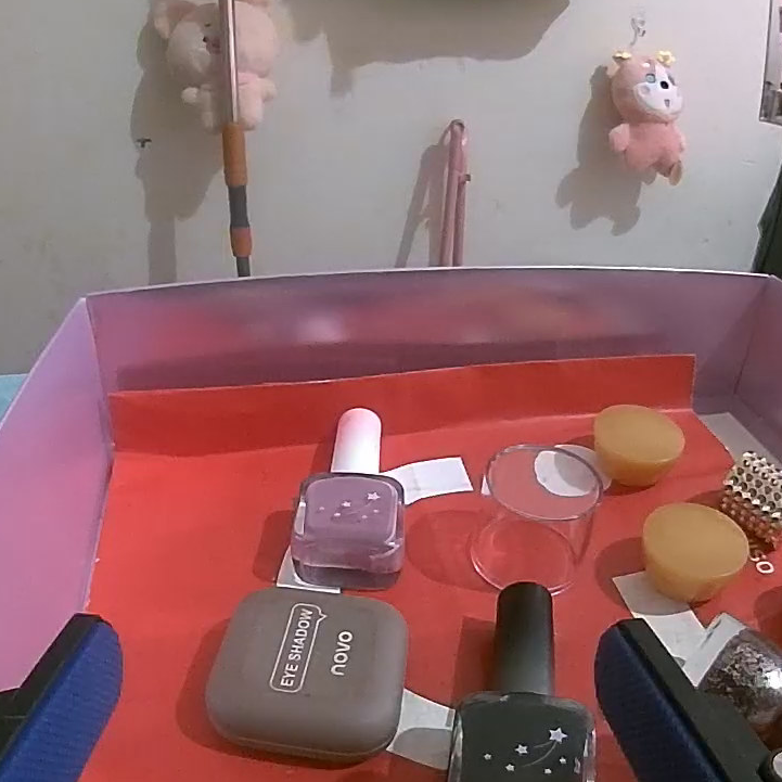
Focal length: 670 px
How much jaw opening does the grey eyeshadow case at pixel 308,669 require?
1) 2 cm 2) 5 cm
2) 5 cm
I need to know which is nearer the camera, the grey eyeshadow case at pixel 308,669 or the lilac polish bottle at pixel 350,508.
1) the lilac polish bottle 2) the grey eyeshadow case
2) the grey eyeshadow case
